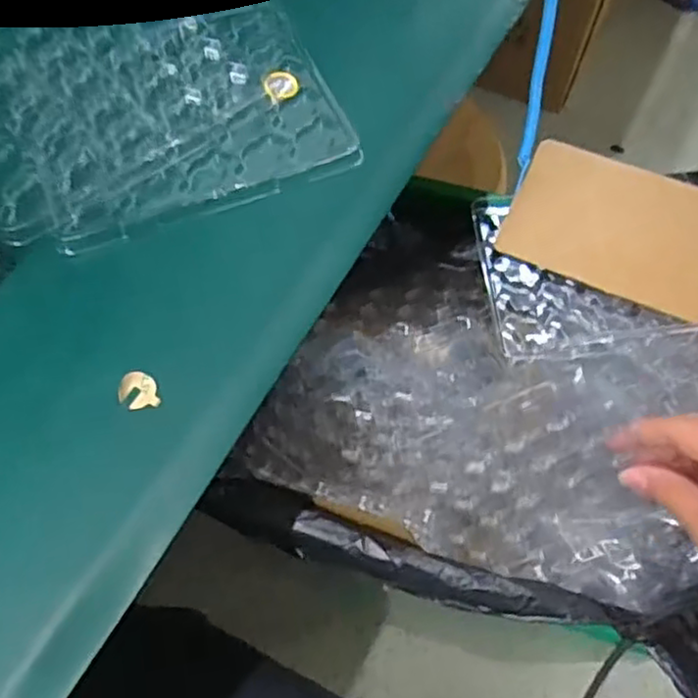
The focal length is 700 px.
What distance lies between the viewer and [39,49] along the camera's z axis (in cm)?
39.3

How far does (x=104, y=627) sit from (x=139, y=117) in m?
0.26

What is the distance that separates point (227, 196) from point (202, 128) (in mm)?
47

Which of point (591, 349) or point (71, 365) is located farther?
point (591, 349)

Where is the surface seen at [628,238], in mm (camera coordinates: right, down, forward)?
(206, -81, 514)

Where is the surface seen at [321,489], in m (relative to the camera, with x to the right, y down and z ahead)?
(-0.018, 0.091, 0.450)

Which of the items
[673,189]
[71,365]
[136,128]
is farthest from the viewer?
[673,189]

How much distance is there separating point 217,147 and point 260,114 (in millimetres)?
33

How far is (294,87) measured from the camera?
1.315ft

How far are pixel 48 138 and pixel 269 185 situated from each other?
0.386ft

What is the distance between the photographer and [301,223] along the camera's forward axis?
0.36 meters

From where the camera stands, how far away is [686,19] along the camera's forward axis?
1.37 meters

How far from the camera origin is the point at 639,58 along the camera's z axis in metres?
1.34

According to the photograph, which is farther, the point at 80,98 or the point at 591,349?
the point at 591,349

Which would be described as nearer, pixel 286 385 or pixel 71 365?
pixel 71 365

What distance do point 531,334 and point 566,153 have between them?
167mm

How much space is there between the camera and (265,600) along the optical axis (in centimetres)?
91.4

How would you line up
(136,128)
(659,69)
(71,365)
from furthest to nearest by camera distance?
(659,69)
(136,128)
(71,365)

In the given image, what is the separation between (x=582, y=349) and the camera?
483 millimetres

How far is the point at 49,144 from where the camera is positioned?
14.43 inches

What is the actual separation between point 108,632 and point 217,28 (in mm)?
332

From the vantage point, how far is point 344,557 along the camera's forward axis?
0.44 meters

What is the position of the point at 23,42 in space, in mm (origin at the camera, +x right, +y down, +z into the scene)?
(-184, -173, 394)
